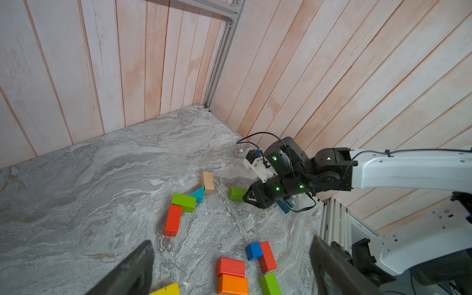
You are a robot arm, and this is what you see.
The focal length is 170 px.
<question>how far is the hand from the green block at (236, 193) at the finger tips
Report lengths in cm. Tell me briefly.</question>
<answer>The distance separating the green block at (236, 193) from the fingertips is 42.5 cm.</answer>
